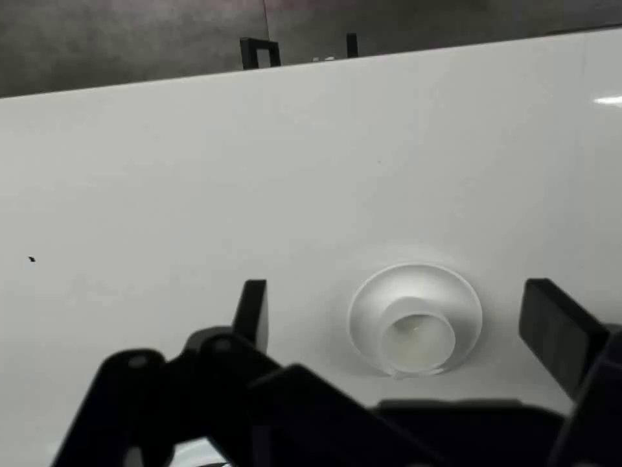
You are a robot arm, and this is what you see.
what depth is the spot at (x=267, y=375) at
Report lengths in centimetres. Approximately 9.6 cm.
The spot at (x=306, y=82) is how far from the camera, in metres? Approximately 0.379 m.
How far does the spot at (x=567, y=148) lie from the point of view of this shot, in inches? Approximately 15.0 in.
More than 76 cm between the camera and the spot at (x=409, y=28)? Yes.
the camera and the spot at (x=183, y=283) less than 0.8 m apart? Yes.
